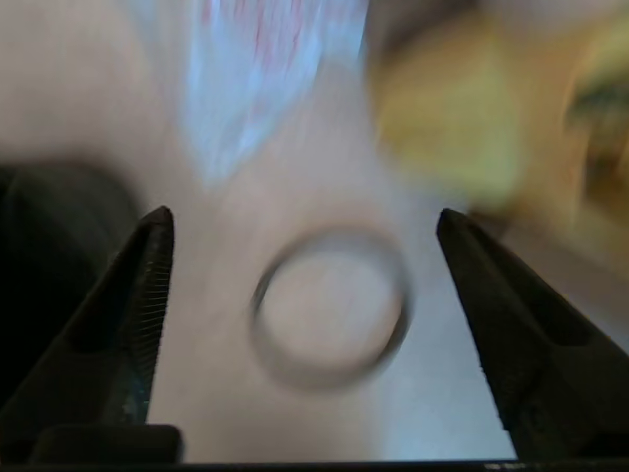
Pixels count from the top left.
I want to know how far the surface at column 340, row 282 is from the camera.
Its depth is about 66.2 centimeters.
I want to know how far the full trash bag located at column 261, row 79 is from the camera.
Its depth is about 56.6 centimeters.
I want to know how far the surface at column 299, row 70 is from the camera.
Its depth is about 57.3 centimeters.
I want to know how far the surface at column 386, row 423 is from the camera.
Its depth is about 74.4 centimeters.
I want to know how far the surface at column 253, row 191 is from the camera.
Its depth is about 60.0 centimeters.
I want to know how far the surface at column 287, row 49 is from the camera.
Its depth is about 56.2 centimeters.
